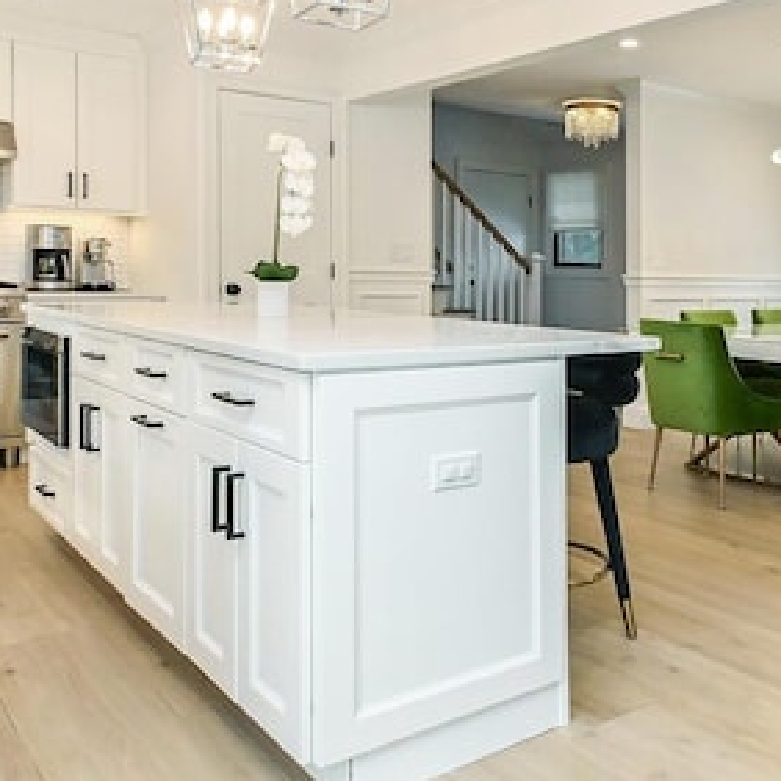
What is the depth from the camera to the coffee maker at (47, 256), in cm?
553.9
